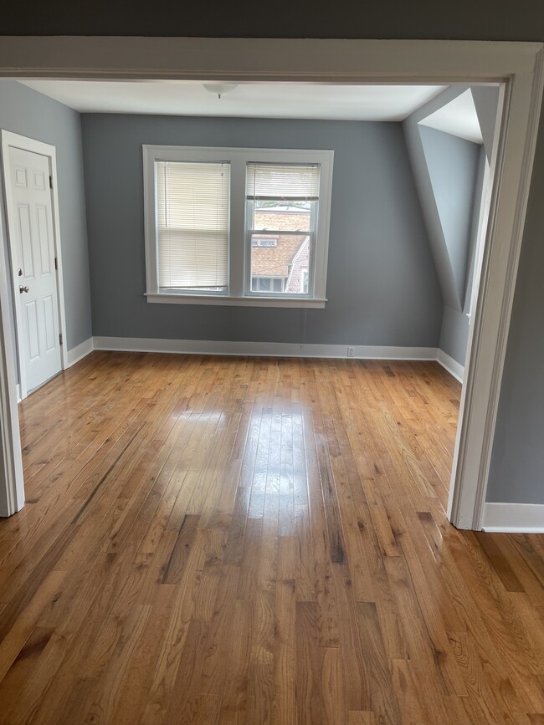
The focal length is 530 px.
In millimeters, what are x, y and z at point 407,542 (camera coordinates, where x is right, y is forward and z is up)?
(665, 2621, -885)

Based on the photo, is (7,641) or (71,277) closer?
(7,641)

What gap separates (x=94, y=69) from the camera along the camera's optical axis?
2271 mm

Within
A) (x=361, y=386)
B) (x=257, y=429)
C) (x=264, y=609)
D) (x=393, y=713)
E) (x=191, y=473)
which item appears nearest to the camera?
(x=393, y=713)

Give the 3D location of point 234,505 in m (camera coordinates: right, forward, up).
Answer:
(-0.20, 2.93, -0.79)

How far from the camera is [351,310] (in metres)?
5.96

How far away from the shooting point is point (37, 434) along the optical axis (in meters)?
3.79

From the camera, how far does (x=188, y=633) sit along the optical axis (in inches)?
79.0

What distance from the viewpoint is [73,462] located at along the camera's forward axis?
3.38m

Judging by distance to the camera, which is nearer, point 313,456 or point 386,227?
point 313,456

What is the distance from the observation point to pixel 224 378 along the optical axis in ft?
17.2

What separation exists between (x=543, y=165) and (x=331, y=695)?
89.0 inches

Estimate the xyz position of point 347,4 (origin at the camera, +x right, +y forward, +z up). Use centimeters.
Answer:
(31, 219, 147)

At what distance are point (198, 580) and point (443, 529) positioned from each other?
1274mm

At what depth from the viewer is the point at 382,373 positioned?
5.59m

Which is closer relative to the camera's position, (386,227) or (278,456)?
(278,456)

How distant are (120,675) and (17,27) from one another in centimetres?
258

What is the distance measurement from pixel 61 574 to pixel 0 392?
36.2 inches

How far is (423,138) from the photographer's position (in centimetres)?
488

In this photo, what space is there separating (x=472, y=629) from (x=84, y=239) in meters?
5.21

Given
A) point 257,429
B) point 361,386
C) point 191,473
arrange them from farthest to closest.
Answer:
point 361,386
point 257,429
point 191,473

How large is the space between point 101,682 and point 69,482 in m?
1.52

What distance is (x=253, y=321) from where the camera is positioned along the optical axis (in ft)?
19.7
